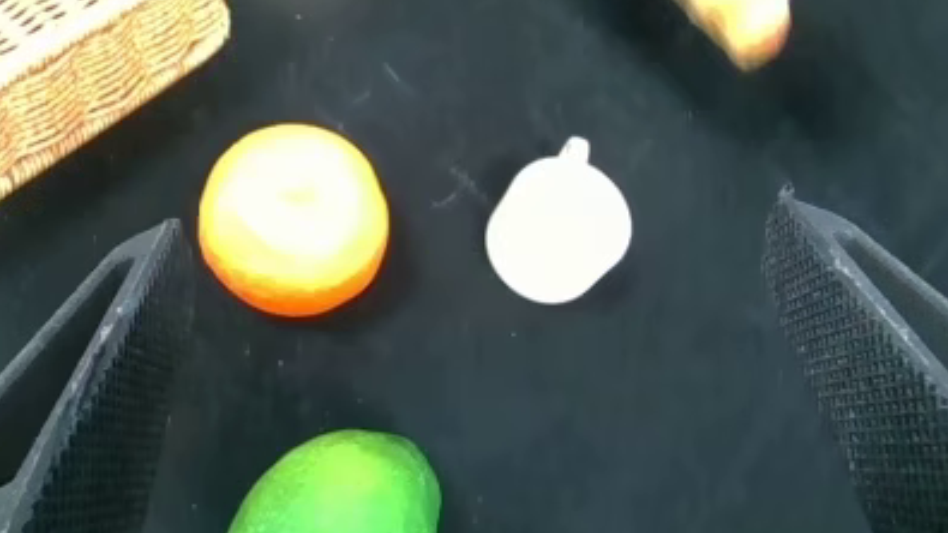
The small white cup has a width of 0.06 meters.
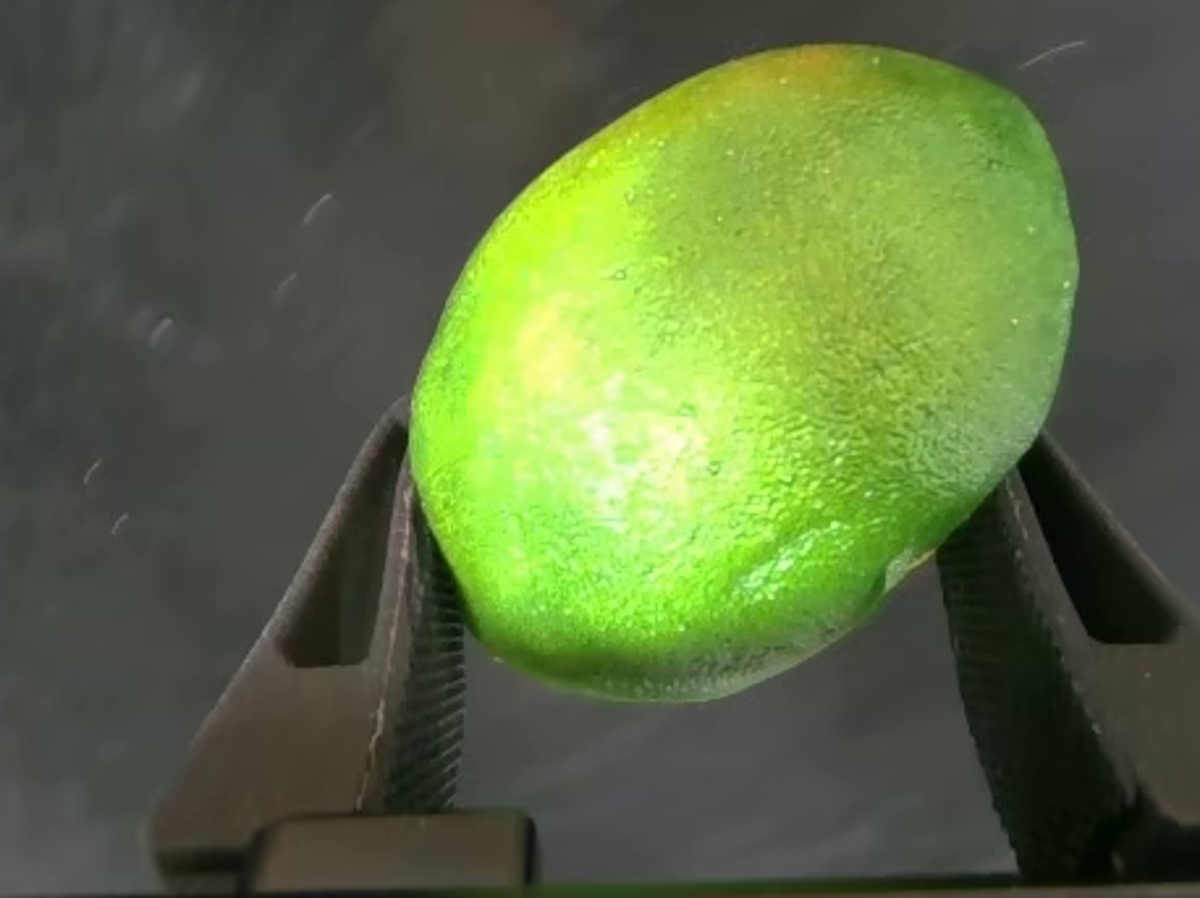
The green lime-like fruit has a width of 0.05 meters.
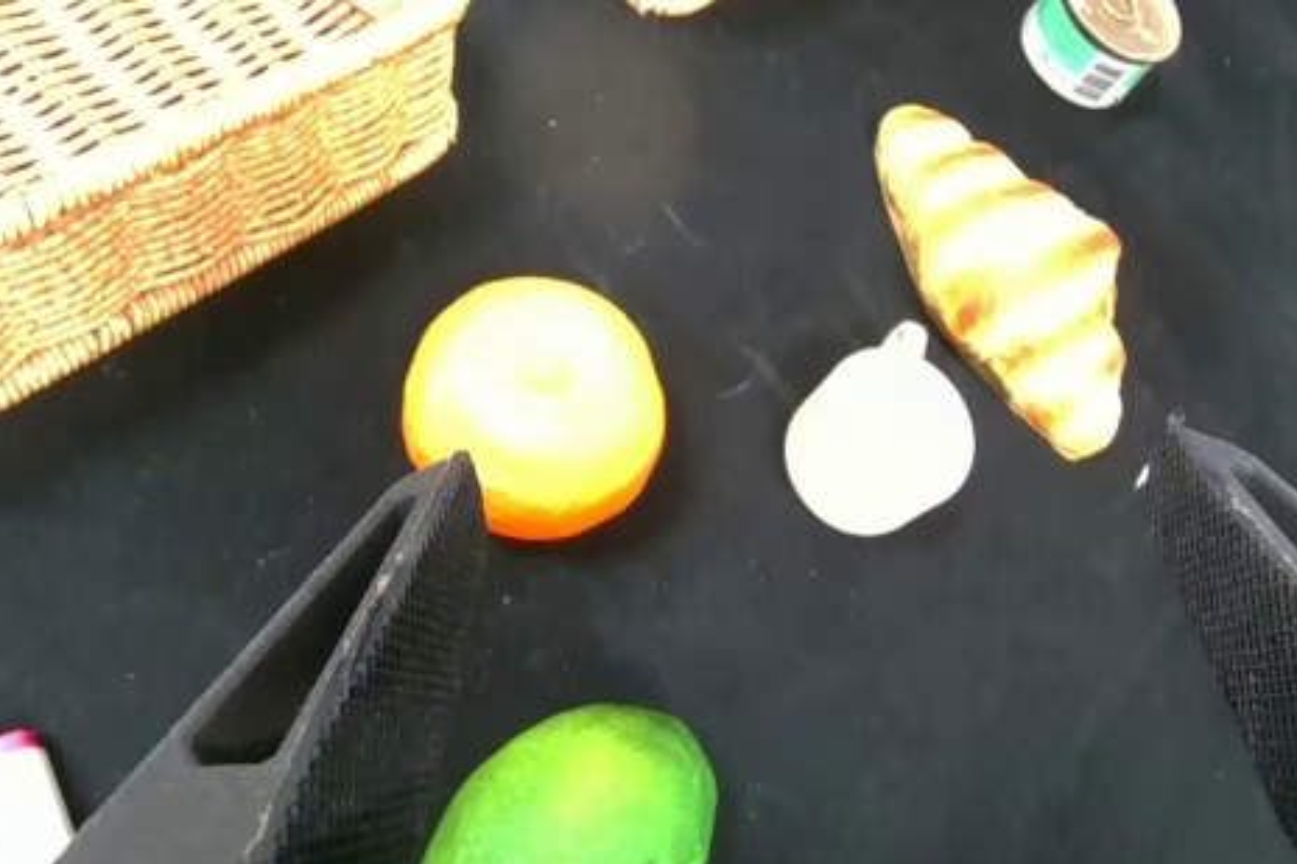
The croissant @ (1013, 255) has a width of 0.06 meters.
